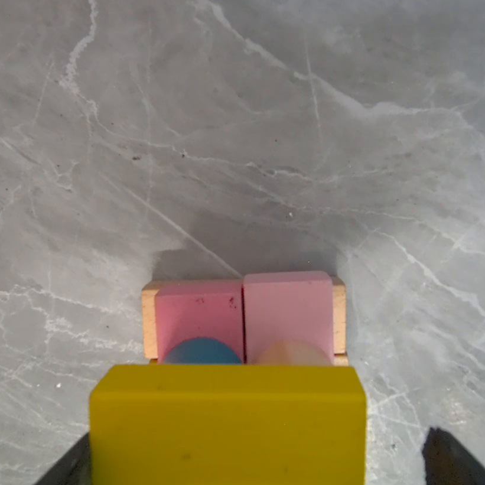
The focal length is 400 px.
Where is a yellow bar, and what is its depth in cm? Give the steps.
Position in the image: (230, 446)
Endpoints: (91, 446), (365, 448)
Span in the image = √((365 − 91)² + (448 − 446)²) = 274 px
Real span ≈ 5.8 cm
Depth = focal length × real span ÷ span in the image = 400 × 5.8 ÷ 274 = 8.5 cm
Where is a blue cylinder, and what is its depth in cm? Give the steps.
Position in the image: (202, 350)
Endpoints: (169, 350), (234, 350)
Span in the image = 234 − 169 = 65 px
Real span ≈ 2.0 cm
Depth = focal length × real span ÷ span in the image = 400 × 2.0 ÷ 65 = 12.3 cm
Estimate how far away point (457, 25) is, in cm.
15.2
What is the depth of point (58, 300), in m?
0.159
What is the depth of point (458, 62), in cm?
15.3
